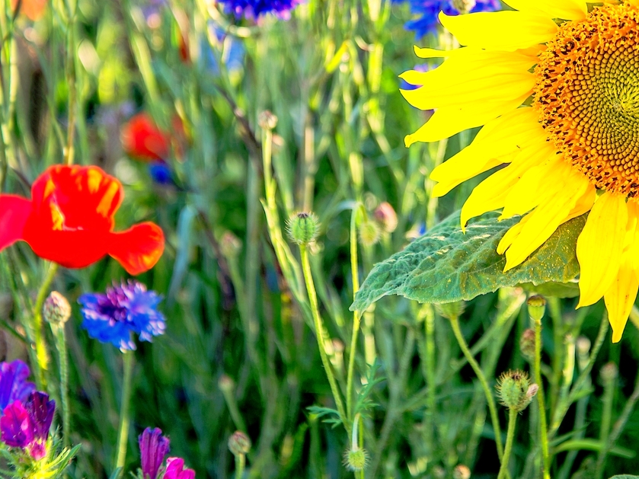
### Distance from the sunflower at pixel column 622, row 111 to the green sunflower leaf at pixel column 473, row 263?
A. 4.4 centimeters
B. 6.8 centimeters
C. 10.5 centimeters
B

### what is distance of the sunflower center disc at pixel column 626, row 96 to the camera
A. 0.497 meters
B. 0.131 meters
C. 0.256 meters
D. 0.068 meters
A

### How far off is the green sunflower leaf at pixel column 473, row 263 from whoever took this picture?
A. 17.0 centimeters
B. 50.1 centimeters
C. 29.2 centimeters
B

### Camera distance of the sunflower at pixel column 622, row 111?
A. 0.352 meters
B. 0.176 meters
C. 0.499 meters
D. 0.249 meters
C

